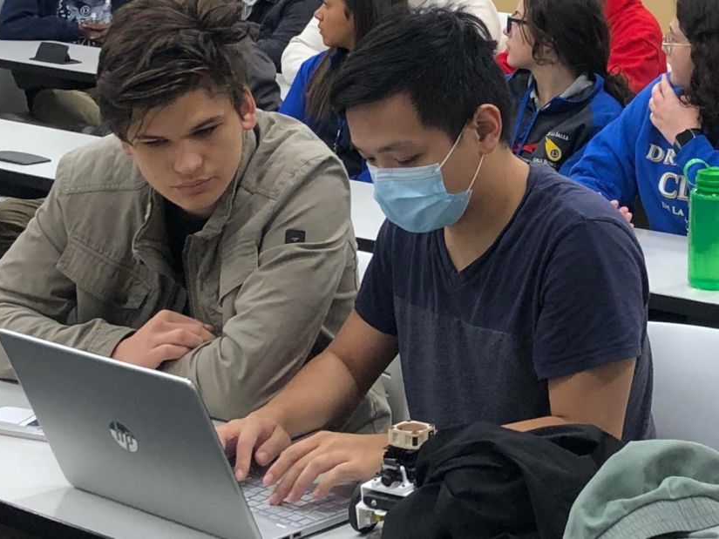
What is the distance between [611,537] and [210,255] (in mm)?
926

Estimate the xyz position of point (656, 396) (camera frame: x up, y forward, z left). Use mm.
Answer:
(-180, 1716, -421)

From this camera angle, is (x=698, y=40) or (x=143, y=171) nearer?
(x=143, y=171)

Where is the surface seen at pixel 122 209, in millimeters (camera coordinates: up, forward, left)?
(94, 1880, 369)

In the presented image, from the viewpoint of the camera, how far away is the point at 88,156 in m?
1.95

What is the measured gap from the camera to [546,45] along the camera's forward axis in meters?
3.31

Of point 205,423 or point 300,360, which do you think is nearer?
point 205,423

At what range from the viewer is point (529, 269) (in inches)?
58.5

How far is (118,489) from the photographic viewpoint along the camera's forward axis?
142cm

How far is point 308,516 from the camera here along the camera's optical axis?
1.38m

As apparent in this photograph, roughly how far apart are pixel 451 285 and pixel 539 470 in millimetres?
479

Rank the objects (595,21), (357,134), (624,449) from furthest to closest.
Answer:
1. (595,21)
2. (357,134)
3. (624,449)

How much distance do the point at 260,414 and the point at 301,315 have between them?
0.60 feet

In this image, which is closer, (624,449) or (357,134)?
(624,449)

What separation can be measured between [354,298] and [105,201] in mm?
419

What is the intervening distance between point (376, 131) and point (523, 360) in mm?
341

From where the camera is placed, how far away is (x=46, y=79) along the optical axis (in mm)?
5081

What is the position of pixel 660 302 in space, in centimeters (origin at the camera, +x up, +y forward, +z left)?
(-6, 230, -57)

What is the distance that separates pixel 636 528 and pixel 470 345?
21.5 inches

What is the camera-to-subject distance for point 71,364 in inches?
53.4

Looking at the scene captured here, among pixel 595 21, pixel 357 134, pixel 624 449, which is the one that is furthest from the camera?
pixel 595 21

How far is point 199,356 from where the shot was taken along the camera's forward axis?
171 centimetres

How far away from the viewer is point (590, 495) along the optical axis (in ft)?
3.55
